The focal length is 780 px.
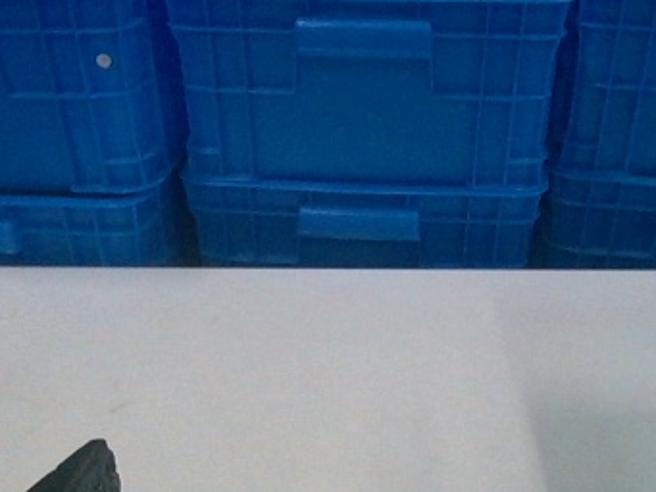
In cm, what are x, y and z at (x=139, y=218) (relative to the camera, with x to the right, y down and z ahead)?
(-15.2, -2.2, 64.2)

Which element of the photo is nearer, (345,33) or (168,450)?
(168,450)

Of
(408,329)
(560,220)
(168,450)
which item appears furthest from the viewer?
(560,220)

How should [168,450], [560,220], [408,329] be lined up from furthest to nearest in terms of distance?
[560,220] > [408,329] > [168,450]

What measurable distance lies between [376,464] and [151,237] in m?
0.313

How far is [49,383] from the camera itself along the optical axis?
0.517 metres

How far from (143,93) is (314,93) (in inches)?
5.24

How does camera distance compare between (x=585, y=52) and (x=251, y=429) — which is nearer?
(x=251, y=429)

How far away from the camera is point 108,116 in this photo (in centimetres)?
60.8

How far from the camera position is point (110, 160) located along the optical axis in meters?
0.625

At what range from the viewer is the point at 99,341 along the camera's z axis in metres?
0.557

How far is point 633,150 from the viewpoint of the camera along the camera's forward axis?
660 mm

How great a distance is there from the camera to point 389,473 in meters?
0.433

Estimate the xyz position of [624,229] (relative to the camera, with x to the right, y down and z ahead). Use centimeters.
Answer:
(26.8, -1.5, 69.2)

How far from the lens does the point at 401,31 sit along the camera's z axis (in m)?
0.578

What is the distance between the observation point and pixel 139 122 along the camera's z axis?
0.620 meters

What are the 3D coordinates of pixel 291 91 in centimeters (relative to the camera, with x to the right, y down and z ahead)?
(-2.8, -12.3, 62.5)

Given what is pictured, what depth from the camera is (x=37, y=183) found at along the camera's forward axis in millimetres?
638

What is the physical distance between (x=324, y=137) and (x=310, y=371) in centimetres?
21.3

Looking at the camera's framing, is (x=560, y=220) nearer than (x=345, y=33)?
No

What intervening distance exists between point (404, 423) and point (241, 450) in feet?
0.325

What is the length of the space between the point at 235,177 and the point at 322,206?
0.253 feet

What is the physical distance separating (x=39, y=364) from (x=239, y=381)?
140 mm
